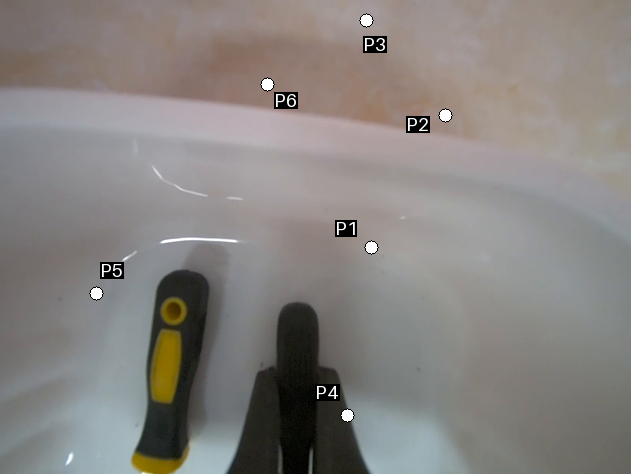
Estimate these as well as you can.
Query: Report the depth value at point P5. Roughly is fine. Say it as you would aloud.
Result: Four inches.
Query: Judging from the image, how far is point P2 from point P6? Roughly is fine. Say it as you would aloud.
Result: Three inches.
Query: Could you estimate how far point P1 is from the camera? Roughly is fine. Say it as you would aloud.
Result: Four inches.
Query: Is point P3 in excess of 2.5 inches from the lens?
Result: Yes.
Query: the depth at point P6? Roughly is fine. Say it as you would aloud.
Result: Four inches.
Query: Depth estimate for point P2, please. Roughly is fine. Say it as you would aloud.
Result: Four inches.
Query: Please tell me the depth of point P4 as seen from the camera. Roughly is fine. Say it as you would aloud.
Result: Three inches.
